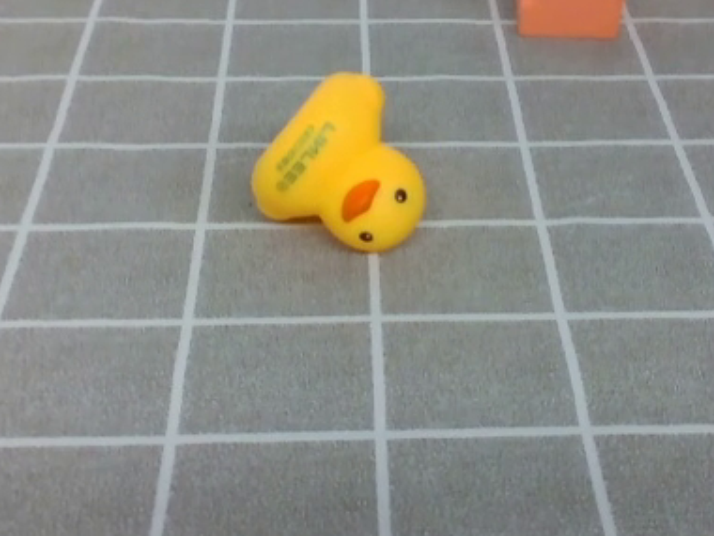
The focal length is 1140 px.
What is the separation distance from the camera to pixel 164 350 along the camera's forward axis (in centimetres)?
29.3

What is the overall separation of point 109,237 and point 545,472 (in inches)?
5.62

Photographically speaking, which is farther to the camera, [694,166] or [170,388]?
[694,166]

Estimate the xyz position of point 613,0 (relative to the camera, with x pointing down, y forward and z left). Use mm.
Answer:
(-94, 399, -90)

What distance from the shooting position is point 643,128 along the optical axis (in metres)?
0.37

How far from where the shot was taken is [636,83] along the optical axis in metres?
0.39

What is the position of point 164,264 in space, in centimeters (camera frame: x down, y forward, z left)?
(-0.1, 31.8, 5.3)

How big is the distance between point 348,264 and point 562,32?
0.14 m

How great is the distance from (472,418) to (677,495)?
1.99 inches

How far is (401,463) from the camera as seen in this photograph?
26.4 cm

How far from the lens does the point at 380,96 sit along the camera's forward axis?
1.058ft

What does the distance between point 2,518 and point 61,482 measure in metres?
0.01

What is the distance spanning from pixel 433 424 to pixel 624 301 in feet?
0.23

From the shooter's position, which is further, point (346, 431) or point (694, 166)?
point (694, 166)

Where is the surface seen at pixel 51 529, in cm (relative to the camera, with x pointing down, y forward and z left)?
(5.7, 25.2, 6.6)

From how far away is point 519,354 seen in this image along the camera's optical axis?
290 millimetres

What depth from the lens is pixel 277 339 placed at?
29.5 cm

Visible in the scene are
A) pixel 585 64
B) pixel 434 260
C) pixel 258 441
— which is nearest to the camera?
pixel 258 441

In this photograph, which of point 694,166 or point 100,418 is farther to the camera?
point 694,166

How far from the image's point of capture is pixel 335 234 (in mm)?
321

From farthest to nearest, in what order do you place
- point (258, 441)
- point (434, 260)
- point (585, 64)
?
point (585, 64) → point (434, 260) → point (258, 441)

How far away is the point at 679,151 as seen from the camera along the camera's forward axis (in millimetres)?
357

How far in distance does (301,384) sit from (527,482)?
62 millimetres
